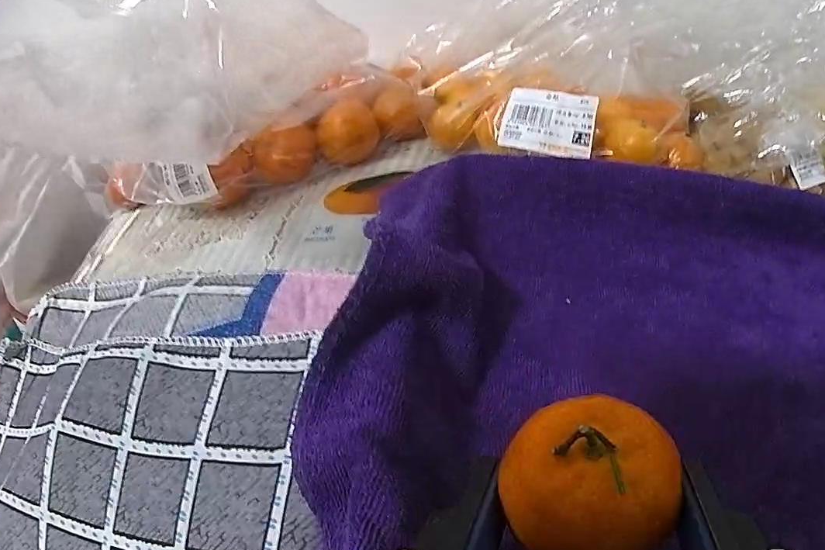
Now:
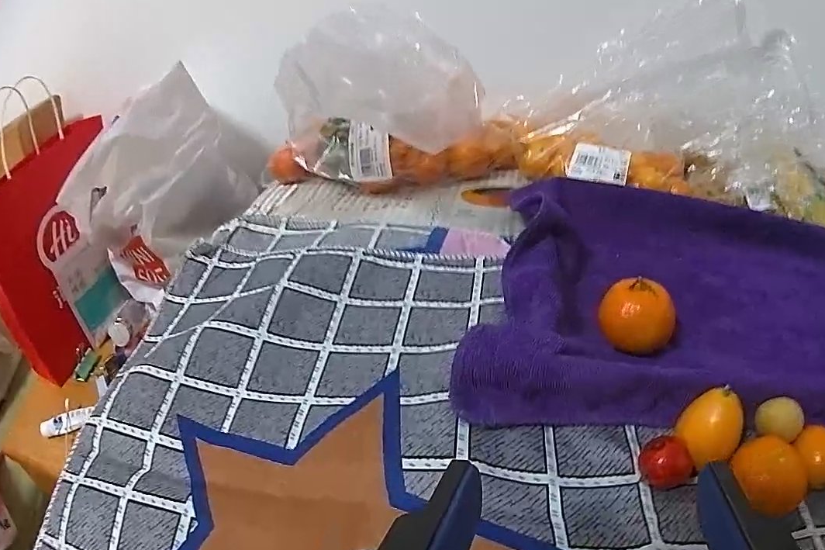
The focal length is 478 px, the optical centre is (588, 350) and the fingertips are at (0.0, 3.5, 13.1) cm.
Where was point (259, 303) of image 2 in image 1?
[40, 456]
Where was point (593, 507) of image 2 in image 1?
out of view
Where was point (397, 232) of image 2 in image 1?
[205, 296]
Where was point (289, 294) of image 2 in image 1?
[64, 442]
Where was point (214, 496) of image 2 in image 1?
out of view
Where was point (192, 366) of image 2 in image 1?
out of view
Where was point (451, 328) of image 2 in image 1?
[249, 517]
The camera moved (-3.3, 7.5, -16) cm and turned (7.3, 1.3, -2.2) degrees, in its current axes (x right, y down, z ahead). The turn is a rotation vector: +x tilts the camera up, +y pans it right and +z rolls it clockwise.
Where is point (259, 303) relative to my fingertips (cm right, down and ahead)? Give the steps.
Same point in image 1: (40, 456)
Lens distortion: too large to triangulate
Estimated depth ≈ 23.9 cm
Right of the camera ≈ -20.0 cm
Down from the camera ≈ -2.8 cm
Offset = (right, down, depth) - fingertips = (-20.0, -2.8, 23.9) - (0.0, 3.5, 13.1) = (-20.0, -6.3, 10.8) cm
Between the fingers? no
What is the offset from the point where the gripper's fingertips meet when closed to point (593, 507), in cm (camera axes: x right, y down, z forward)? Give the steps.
Same point in image 1: out of view, so can't triangulate
Estimated depth ≈ 20.4 cm
Right of the camera ≈ 0.2 cm
Down from the camera ≈ 7.0 cm
Offset = (right, down, depth) - fingertips = (0.2, 7.0, 20.4) - (0.0, 3.5, 13.1) = (0.2, 3.5, 7.3) cm
Between the fingers? no
